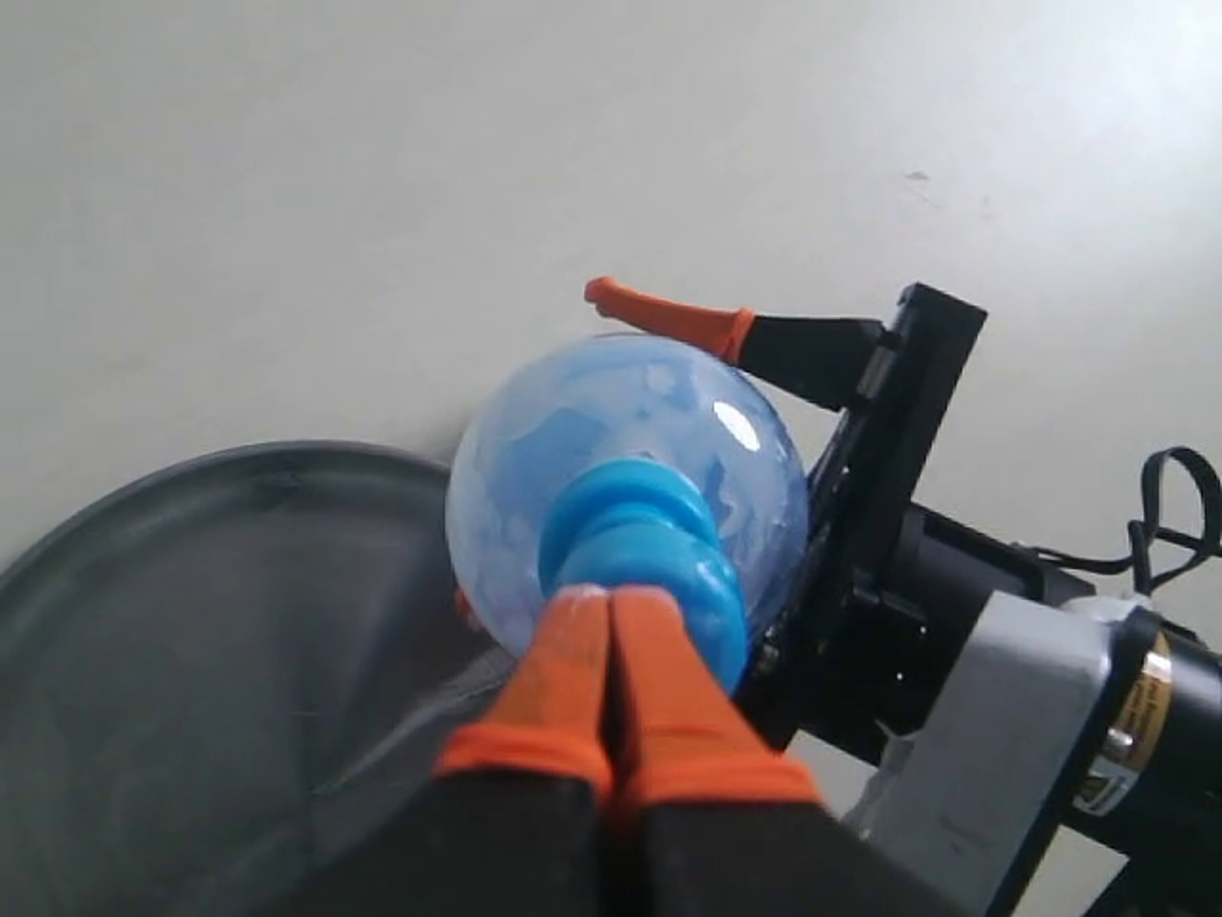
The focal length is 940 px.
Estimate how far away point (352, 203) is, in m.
0.389
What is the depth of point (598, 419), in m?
0.187
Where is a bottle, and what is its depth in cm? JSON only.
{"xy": [655, 491], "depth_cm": 15.0}
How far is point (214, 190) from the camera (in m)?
0.375
